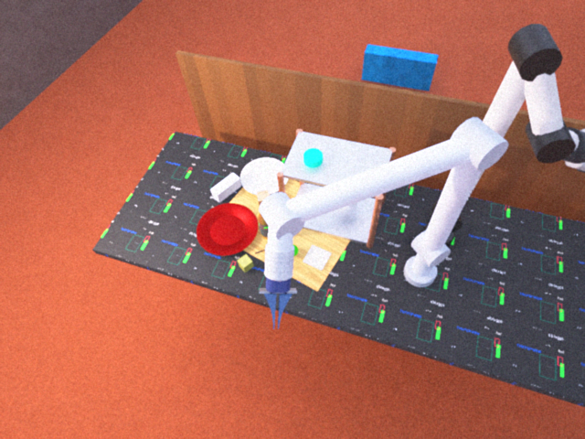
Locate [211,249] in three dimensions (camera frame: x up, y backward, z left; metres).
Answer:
(-0.098, -1.359, 0.268)

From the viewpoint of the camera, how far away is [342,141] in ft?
4.110

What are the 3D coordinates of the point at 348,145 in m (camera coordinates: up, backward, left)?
(0.223, -1.241, -0.170)

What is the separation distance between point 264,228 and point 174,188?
1.414 ft

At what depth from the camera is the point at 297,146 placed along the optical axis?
1250 millimetres

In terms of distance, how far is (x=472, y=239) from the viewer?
4.409ft

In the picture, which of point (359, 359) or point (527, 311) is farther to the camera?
point (359, 359)

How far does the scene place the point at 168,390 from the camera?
1.985 meters

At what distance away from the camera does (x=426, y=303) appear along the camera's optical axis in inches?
48.44

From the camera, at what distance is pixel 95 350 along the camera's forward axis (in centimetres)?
211.2

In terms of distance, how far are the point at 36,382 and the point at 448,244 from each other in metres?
2.049

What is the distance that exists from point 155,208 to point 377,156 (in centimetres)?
80.6

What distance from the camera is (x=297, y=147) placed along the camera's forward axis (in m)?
1.248

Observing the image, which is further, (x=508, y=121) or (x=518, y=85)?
(x=508, y=121)

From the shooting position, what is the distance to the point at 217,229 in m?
1.414

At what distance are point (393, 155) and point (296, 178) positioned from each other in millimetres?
304
